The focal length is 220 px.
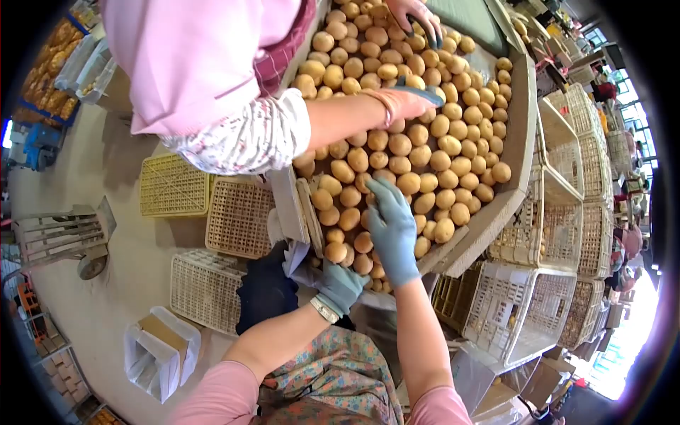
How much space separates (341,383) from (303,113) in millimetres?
563

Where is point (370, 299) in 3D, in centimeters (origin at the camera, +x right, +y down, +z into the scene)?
(11.6, 24.4, 61.8)

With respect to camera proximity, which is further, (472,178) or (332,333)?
(332,333)

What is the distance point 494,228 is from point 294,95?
446 mm

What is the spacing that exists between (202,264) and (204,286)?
0.361 ft

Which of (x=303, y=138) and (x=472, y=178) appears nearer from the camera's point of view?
(x=303, y=138)

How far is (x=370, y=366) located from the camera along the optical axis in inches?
21.48

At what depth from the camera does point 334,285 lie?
40.7 centimetres

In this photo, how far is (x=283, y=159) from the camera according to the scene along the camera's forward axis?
0.225 m

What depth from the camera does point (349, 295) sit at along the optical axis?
1.357 feet

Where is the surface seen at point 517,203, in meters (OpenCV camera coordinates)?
(0.415, -0.031, 0.362)

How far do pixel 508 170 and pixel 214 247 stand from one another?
1140mm

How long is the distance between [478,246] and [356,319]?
105.0 cm

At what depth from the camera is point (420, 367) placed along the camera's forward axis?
0.290m

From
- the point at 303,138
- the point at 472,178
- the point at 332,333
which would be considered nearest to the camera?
the point at 303,138

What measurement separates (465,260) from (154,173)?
1.384 meters

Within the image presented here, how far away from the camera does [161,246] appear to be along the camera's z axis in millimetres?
1162

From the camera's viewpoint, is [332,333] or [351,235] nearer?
[351,235]

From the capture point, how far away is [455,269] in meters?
0.386

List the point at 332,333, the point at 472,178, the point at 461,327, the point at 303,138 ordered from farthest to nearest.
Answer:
the point at 461,327 > the point at 332,333 > the point at 472,178 > the point at 303,138

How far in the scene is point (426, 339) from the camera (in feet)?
0.977

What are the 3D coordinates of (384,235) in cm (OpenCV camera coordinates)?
(8.3, 2.9, 34.0)

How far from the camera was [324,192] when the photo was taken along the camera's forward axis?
1.359 ft
